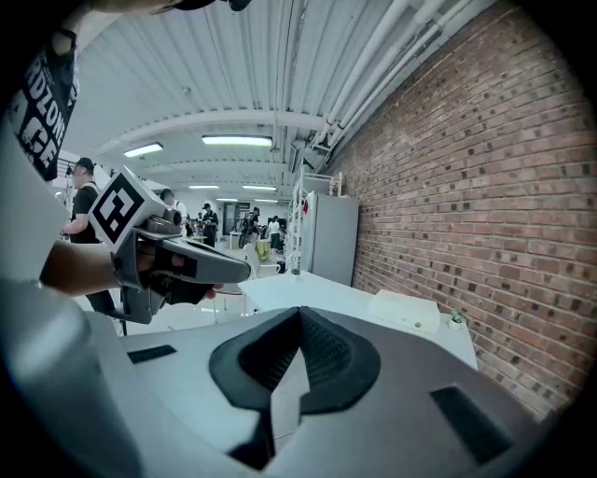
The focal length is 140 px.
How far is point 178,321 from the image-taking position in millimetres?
1233

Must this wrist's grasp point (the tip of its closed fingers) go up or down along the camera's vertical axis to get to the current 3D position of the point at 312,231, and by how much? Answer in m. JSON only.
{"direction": "up", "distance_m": 0.100}

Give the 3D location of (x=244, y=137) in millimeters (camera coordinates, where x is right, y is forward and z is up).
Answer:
(-908, 1968, 1634)

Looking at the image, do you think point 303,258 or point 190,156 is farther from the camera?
point 190,156

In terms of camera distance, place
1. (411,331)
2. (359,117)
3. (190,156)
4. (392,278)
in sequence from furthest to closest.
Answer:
1. (190,156)
2. (359,117)
3. (392,278)
4. (411,331)

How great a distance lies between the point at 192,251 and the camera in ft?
0.380

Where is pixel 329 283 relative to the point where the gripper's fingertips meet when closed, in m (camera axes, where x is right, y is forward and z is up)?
(0.237, 0.931, -0.308)

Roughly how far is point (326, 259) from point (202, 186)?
4744 mm

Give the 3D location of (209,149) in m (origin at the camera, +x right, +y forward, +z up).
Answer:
(-2.279, 2.869, 2.185)

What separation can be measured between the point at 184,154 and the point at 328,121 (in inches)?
148.90

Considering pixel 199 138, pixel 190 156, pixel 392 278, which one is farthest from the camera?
pixel 190 156

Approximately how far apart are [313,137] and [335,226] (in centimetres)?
195.5

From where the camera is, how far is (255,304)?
0.687 meters

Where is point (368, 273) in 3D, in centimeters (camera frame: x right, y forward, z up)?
(74.1, 139.5, -39.4)

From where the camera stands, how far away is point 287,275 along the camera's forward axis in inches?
46.08

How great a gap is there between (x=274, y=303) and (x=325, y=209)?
1108mm

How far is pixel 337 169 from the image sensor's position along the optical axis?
242.8 cm

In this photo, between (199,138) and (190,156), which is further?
(190,156)

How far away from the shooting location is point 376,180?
4.384ft

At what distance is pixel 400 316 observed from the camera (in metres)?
0.491

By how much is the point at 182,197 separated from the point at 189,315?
14.644 ft

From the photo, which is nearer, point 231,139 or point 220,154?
point 231,139

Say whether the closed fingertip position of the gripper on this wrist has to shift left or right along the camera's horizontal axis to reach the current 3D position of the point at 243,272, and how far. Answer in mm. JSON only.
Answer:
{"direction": "left", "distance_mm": 57}

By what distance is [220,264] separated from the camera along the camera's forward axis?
13.4cm

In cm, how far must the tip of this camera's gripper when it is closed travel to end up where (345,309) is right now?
68.6

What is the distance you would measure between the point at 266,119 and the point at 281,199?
9.017 ft

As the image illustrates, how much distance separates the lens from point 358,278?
157.3cm
